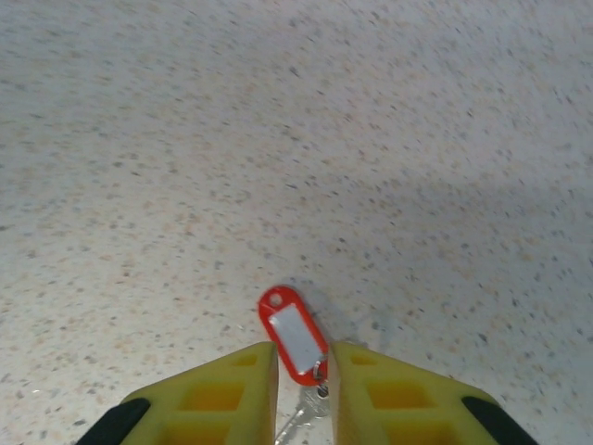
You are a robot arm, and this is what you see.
Query: Guess how far the surface at (529, 381) is from the lens.
A. 32 centimeters
B. 16 centimeters
C. 8 centimeters
Result: B
Query: Is the keys at (295, 336) in excess of 9 centimeters from the lens?
A. Yes
B. No
Result: A
Query: How far is the keys at (295, 336) to the surface at (529, 381)?
A. 11 centimeters
B. 7 centimeters
Result: A
Query: The surface at (25, 139) — depth?
A. 9 centimeters
B. 96 centimeters
C. 44 centimeters
D. 20 centimeters
Result: D
Query: How far off is the surface at (232, 419) from whoever took this picture?
A. 9 centimeters
B. 4 centimeters
C. 6 centimeters
D. 14 centimeters
Result: C
